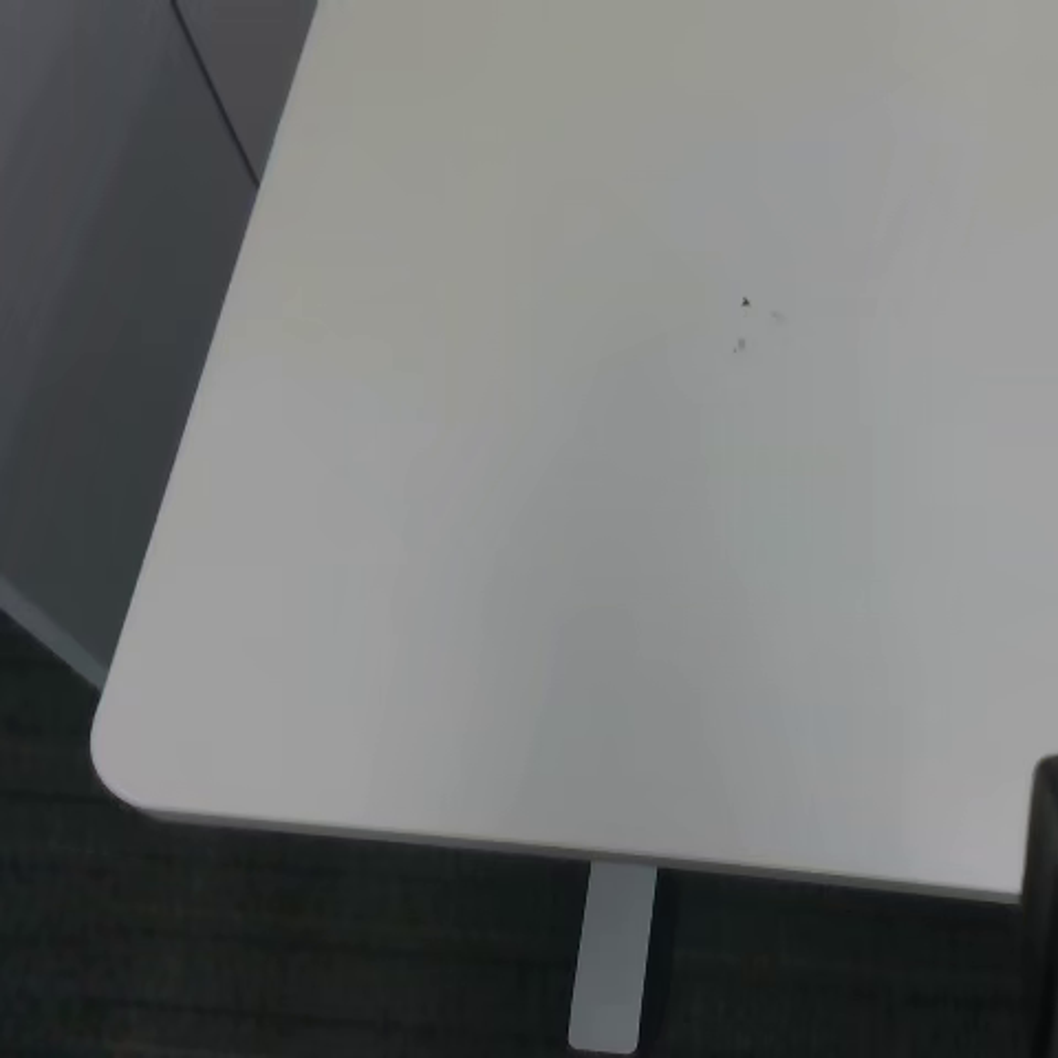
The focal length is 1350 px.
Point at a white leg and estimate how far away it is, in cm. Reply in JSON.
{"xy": [605, 1019], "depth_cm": 125.4}
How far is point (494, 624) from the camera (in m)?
0.507
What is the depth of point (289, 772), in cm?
48.5
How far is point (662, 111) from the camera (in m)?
0.612
